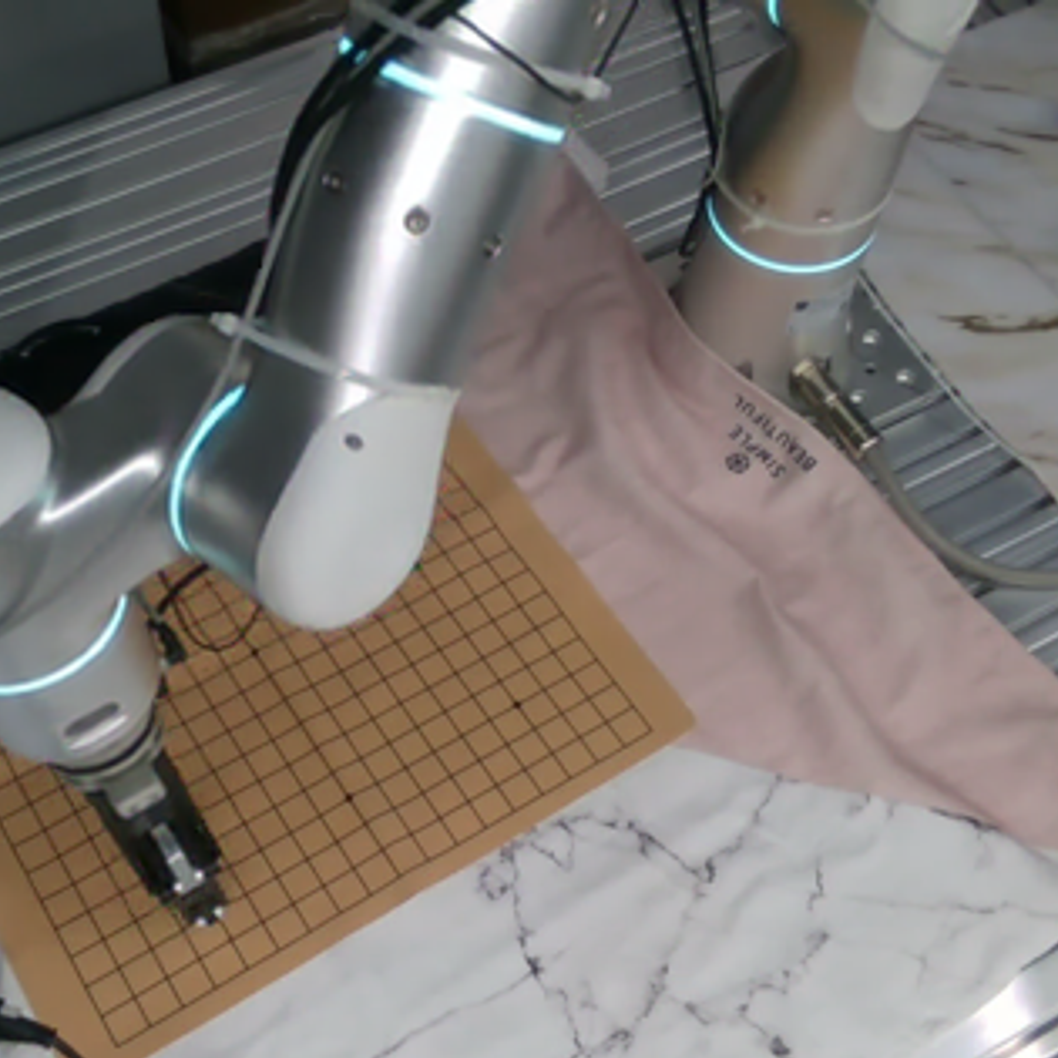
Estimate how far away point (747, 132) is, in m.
1.04
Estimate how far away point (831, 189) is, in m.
1.04
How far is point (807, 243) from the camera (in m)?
1.08
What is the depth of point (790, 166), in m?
1.03
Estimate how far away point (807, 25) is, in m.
0.94
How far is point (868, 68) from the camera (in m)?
0.94
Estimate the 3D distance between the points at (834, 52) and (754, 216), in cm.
15.3
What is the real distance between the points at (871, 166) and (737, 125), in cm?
9.4
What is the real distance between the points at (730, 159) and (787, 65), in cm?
9.5
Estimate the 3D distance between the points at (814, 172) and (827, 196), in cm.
2.4
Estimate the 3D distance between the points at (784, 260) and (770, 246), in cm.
1.5
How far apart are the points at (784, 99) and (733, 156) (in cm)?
7.0
